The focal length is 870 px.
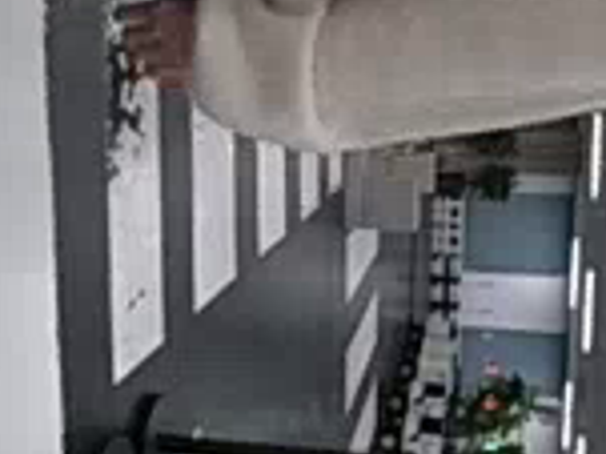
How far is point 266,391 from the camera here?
14.727ft

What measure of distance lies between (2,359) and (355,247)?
21.859 feet

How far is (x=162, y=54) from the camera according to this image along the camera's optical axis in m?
0.774

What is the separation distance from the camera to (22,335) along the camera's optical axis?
0.610m

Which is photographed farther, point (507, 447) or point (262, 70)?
point (507, 447)

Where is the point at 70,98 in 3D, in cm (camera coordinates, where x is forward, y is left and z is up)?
(223.6, 60.8, 33.6)

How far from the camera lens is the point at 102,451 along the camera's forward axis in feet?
8.356

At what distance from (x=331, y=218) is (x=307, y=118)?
5.331 metres

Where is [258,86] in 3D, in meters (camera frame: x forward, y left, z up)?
(0.725, 0.038, 0.118)

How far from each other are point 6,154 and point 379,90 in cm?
29.5

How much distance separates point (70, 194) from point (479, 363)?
488.77 inches

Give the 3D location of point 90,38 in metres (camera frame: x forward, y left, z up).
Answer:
(2.335, 0.583, 0.517)

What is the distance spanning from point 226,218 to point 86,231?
130.8 cm

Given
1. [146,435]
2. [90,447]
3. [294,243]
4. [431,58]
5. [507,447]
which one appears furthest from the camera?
[507,447]

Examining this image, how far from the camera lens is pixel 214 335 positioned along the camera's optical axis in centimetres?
357.4

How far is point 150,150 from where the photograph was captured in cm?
278.6

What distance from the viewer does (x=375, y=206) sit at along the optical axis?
6.761m

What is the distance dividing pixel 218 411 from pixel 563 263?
10.995 meters

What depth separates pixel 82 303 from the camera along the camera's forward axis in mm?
2381

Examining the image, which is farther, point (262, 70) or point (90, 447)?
point (90, 447)

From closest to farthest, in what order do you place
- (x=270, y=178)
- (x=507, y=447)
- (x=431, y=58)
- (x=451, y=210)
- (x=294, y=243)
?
(x=431, y=58), (x=270, y=178), (x=294, y=243), (x=507, y=447), (x=451, y=210)

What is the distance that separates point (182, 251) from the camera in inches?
124.12

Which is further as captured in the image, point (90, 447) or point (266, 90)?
point (90, 447)
